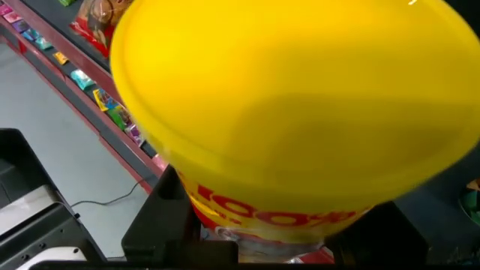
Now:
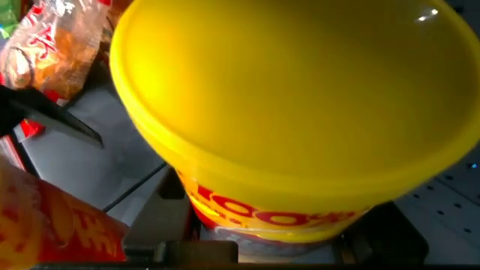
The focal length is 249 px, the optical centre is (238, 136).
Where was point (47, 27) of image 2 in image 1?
out of view
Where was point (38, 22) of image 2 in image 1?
out of view
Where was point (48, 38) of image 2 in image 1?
out of view
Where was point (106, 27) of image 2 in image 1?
out of view
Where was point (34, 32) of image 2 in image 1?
out of view
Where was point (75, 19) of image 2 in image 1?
out of view
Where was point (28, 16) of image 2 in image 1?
out of view
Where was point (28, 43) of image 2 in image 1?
out of view
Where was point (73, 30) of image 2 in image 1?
out of view
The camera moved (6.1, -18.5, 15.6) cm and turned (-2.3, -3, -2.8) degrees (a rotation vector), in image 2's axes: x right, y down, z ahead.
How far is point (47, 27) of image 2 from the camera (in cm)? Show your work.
Same point in image 1: out of view, so can't triangulate
Depth ~ 31.0 cm
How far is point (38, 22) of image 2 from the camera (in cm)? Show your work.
Same point in image 1: out of view, so can't triangulate
Depth ~ 33.5 cm
